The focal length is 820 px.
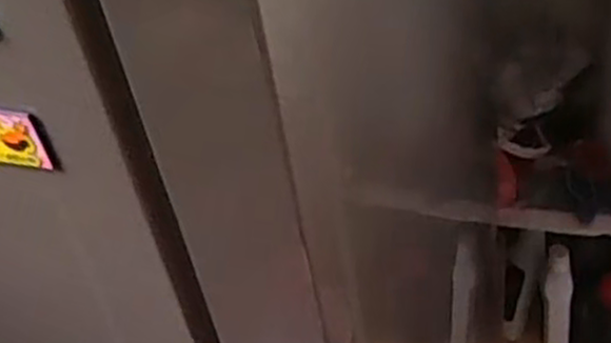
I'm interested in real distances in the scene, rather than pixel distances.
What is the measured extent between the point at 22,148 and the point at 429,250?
1011 millimetres

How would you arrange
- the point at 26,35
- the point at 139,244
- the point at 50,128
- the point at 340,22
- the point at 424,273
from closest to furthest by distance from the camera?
the point at 26,35, the point at 50,128, the point at 139,244, the point at 340,22, the point at 424,273

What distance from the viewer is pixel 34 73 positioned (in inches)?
13.45

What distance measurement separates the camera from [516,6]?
111.0 centimetres

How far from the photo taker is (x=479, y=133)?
1260 millimetres

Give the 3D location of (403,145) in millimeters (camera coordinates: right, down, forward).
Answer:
(153, -40, 1241)

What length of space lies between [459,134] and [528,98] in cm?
12.1

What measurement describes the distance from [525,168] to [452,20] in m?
0.256

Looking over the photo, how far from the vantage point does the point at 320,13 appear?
1.058m

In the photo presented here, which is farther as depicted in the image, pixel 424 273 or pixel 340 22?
pixel 424 273

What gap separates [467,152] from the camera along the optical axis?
50.19 inches

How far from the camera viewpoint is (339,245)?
1.296 metres

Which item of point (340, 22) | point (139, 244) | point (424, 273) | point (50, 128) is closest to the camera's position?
point (50, 128)

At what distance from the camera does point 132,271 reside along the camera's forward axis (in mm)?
424

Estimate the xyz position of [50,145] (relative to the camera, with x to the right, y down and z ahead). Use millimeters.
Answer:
(-108, -11, 371)

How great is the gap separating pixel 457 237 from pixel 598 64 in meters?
0.358

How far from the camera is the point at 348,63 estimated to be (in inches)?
44.74

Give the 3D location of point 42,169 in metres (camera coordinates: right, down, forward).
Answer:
(-0.114, -0.001, 0.382)

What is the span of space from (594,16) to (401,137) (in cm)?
34.1

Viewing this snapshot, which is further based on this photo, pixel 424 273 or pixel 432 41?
pixel 424 273

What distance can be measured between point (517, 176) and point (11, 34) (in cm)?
94.8

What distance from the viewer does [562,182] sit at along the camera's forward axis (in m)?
1.161

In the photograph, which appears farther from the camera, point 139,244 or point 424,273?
point 424,273
